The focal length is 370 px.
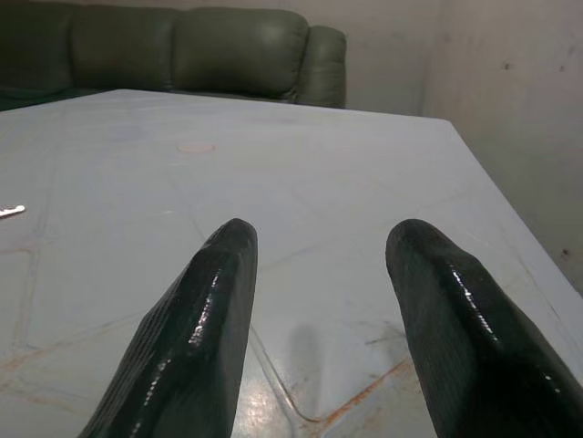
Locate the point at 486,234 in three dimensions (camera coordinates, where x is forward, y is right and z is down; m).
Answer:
(0.299, 0.160, 0.013)

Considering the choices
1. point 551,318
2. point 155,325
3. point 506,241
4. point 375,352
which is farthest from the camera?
point 506,241

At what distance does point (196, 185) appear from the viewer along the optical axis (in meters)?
0.347

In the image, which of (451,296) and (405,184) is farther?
(405,184)

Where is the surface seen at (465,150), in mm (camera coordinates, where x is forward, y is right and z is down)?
(534, 255, -99)

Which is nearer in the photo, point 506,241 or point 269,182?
point 506,241

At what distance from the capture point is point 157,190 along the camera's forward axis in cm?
33.2

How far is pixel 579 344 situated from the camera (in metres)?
0.195

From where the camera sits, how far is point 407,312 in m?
0.089

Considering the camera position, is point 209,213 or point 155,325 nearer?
point 155,325

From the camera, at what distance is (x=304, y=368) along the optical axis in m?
0.169

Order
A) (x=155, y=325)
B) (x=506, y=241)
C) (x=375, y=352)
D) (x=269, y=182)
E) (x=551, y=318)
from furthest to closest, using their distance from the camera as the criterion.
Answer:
(x=269, y=182) > (x=506, y=241) > (x=551, y=318) > (x=375, y=352) > (x=155, y=325)

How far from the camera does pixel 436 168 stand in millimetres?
447

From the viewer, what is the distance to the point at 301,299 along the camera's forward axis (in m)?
0.208

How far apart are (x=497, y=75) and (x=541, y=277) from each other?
0.686 m

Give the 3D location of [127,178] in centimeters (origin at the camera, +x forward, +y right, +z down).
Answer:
(35.1, -15.5, -3.8)

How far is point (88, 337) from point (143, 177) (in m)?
0.207

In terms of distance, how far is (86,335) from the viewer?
0.180 m

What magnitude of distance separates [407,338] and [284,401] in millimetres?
86

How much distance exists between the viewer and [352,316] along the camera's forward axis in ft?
0.654

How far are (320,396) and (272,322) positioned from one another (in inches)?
1.83

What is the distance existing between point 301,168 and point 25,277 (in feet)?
0.901

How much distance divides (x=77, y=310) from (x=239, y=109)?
55.9 cm
